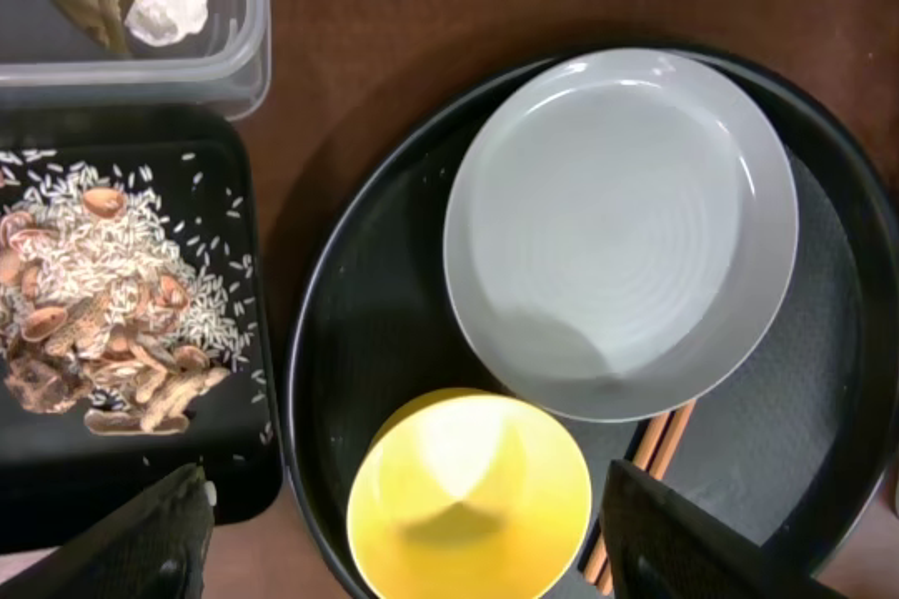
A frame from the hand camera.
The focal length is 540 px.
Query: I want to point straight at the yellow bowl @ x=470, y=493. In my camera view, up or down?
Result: Looks like down.
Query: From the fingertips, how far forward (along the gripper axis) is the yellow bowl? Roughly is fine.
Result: It's 16 centimeters.
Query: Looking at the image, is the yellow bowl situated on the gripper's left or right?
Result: Right!
